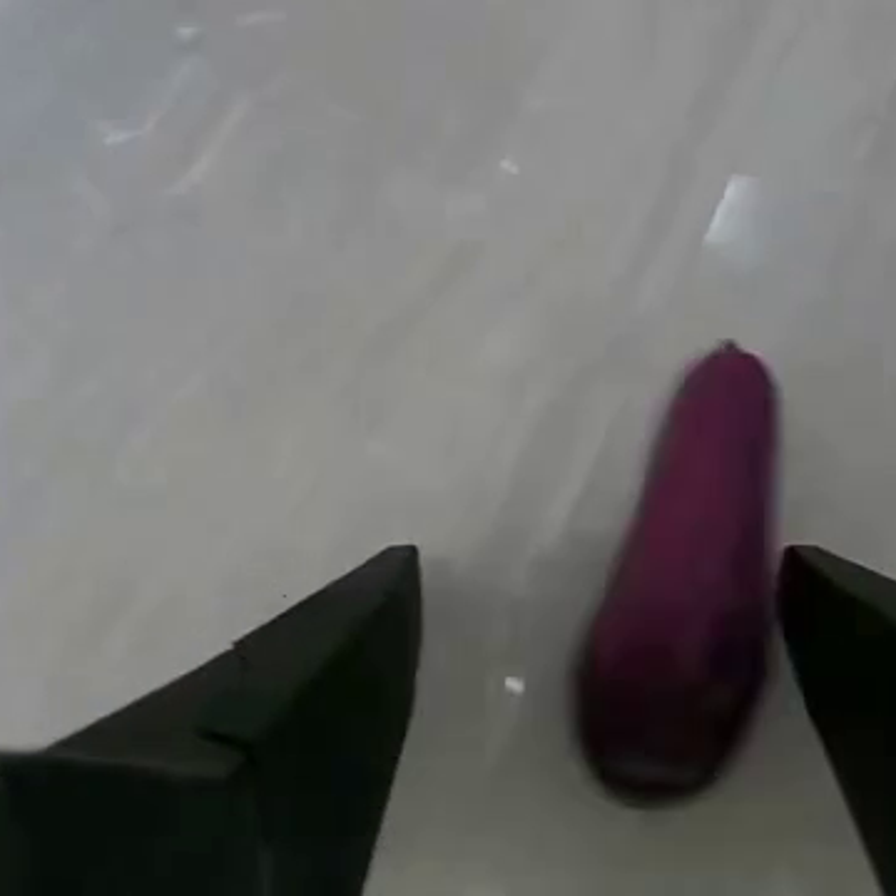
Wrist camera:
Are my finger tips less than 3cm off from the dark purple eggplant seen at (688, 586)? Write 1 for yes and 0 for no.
1
